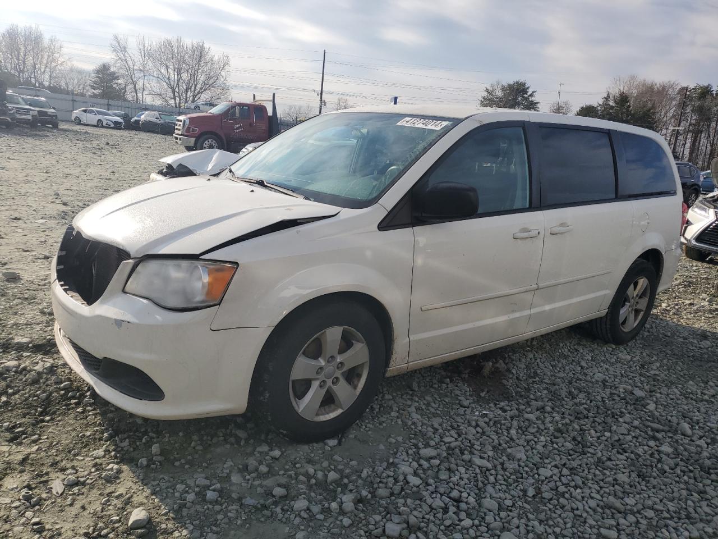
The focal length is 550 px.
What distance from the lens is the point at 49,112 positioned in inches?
1057

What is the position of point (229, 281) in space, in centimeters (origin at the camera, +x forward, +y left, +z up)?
(242, 57, -5)

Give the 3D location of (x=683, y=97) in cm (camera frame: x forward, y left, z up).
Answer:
(4553, -2681, 1416)

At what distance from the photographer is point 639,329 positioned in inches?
195

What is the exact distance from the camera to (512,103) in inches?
2157

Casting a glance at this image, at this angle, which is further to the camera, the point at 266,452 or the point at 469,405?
the point at 469,405

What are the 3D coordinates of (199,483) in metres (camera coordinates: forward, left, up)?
(2.51, 0.73, -0.97)

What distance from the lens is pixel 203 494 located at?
2.46 meters

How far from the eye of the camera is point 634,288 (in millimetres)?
4730

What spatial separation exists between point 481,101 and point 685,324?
55.9 meters

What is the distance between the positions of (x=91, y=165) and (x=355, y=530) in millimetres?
14087

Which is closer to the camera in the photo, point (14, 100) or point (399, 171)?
point (399, 171)

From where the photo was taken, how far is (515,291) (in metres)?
3.55

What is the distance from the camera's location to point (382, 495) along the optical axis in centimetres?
258

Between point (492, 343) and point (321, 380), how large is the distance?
1342 mm

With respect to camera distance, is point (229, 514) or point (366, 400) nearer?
point (229, 514)

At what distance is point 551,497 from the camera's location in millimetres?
2703

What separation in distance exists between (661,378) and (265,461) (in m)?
3.18

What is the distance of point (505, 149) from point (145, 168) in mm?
12793

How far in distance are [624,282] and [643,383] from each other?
0.86 m

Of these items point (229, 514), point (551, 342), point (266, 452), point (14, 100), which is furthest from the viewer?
point (14, 100)

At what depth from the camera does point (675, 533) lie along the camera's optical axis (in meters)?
2.55

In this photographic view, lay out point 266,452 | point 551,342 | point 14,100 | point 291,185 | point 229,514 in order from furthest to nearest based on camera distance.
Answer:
point 14,100 > point 551,342 > point 291,185 > point 266,452 > point 229,514
